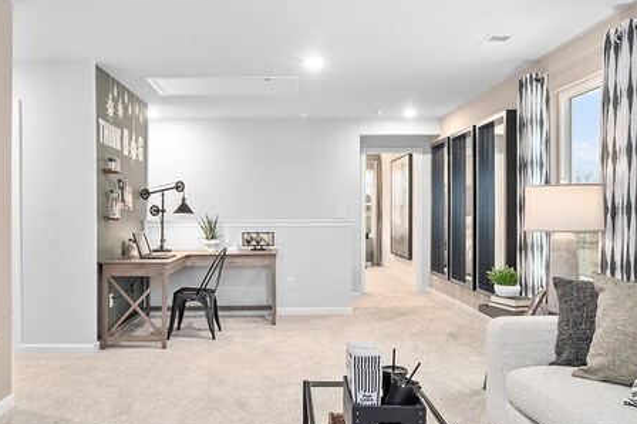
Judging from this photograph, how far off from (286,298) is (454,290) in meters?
2.13

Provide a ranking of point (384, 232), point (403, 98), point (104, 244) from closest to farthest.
1. point (104, 244)
2. point (403, 98)
3. point (384, 232)

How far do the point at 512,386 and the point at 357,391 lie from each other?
113cm

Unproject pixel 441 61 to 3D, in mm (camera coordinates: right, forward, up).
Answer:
(1028, 4600, 1261)

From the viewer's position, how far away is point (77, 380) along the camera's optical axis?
12.0 feet

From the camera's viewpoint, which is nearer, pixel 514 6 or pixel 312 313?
pixel 514 6

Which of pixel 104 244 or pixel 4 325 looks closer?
pixel 4 325

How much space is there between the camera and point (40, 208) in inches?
172

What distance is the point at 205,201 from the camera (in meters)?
6.86

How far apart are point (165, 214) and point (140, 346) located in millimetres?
2431

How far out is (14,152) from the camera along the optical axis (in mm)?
4336

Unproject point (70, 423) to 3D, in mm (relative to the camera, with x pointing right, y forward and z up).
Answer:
(-1369, 2899, -1165)

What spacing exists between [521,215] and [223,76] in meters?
2.90

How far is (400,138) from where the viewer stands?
771 centimetres

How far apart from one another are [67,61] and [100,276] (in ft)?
5.95

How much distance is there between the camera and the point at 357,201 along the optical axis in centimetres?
717

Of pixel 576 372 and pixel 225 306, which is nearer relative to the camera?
pixel 576 372

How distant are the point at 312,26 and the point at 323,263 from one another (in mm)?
3276

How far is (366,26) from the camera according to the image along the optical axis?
3.67m

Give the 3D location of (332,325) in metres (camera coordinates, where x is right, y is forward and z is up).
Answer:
(0.14, 5.68, -1.19)

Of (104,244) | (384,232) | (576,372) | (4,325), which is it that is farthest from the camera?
(384,232)

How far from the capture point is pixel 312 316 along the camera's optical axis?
6139 mm

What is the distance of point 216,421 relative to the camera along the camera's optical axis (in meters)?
2.98
